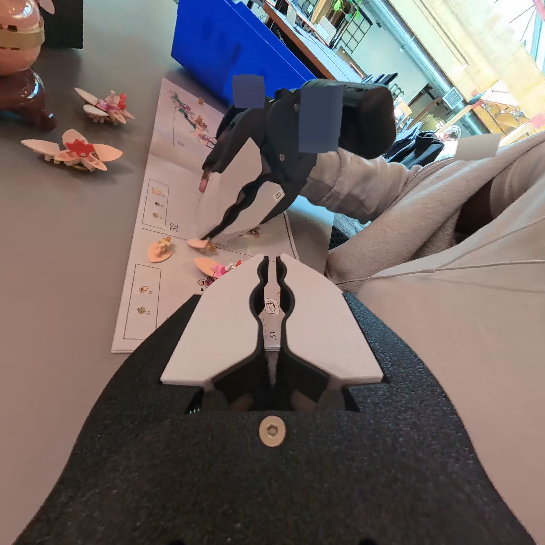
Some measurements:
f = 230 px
Which is at less depth: the point at (255, 300) or the point at (369, 74)? Answer in a sentence.
Between the point at (255, 300) and the point at (369, 74), the one more in the foreground is the point at (255, 300).
How far would I have to move to get from the point at (365, 54) to the point at (13, 317) in a straight line? Answer in inches. Answer in a sentence.
As the crow flies, the point at (365, 54) to the point at (13, 317) is 261.7 in.
What's the range from the camera to the point at (367, 370)? Answer in inches. Answer in a sentence.
The camera sees the point at (367, 370) at a depth of 2.6 in.
Does the point at (365, 54) or the point at (13, 317) sit farther from the camera? Answer in a sentence.
In this photo, of the point at (365, 54) and the point at (13, 317), the more distant one is the point at (365, 54).
Give me the range from the camera to the point at (293, 363). Answer in inches. Answer in a sentence.
From where the picture was taken, the point at (293, 363) is about 2.7 in away.
